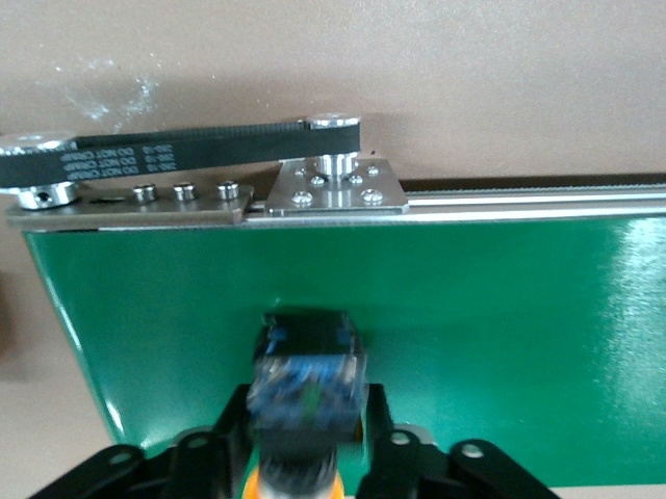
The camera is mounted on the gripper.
please estimate depth for the point at 34,30
Tell me briefly. The scene depth at the point at 34,30 is 166 millimetres.
please estimate depth for the point at 452,130
Tell me briefly. The scene depth at the point at 452,130 is 190 millimetres.
please estimate depth for the point at 71,325
Tell me briefly. The scene depth at the point at 71,325 is 153 millimetres.
please estimate depth for the point at 295,353
Tell me briefly. The scene depth at the point at 295,353 is 126 millimetres.
please estimate depth for the point at 128,165
Tell me briefly. The scene depth at the point at 128,165 is 133 millimetres.
please estimate depth for the point at 535,103
Tell me briefly. The scene depth at the point at 535,103 is 185 millimetres.
